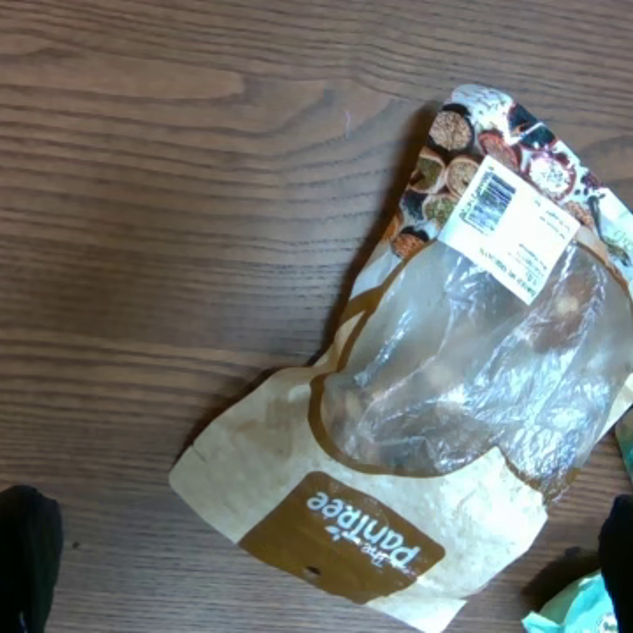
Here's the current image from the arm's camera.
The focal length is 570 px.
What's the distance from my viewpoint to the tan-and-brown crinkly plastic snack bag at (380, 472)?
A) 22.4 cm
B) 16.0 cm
A) 22.4 cm
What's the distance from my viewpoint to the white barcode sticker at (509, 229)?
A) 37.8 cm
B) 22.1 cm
B) 22.1 cm
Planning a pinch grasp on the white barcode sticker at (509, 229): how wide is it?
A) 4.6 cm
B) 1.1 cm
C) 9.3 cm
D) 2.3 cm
A) 4.6 cm
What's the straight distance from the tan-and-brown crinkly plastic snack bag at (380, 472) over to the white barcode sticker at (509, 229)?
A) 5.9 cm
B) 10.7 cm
B) 10.7 cm
